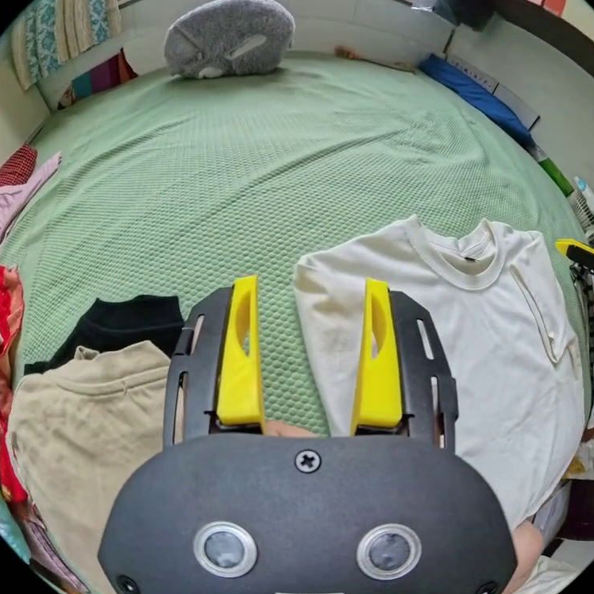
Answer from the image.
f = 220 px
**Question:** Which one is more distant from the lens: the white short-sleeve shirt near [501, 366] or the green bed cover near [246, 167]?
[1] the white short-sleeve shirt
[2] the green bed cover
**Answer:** [2] the green bed cover

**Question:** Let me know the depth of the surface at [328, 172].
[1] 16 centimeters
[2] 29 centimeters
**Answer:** [2] 29 centimeters

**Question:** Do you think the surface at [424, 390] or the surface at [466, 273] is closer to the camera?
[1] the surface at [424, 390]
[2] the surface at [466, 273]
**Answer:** [1] the surface at [424, 390]

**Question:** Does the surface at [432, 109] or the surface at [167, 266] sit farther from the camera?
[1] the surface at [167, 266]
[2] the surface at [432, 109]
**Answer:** [2] the surface at [432, 109]

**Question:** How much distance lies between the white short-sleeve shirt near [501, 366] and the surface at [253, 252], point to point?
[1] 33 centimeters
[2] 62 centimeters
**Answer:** [1] 33 centimeters

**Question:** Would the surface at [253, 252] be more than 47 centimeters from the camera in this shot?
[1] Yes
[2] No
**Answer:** [2] No

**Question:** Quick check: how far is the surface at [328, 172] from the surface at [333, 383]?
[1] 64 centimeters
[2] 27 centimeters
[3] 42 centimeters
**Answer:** [2] 27 centimeters

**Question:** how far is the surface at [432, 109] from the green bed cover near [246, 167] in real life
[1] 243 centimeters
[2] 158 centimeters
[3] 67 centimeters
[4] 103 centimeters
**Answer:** [3] 67 centimeters

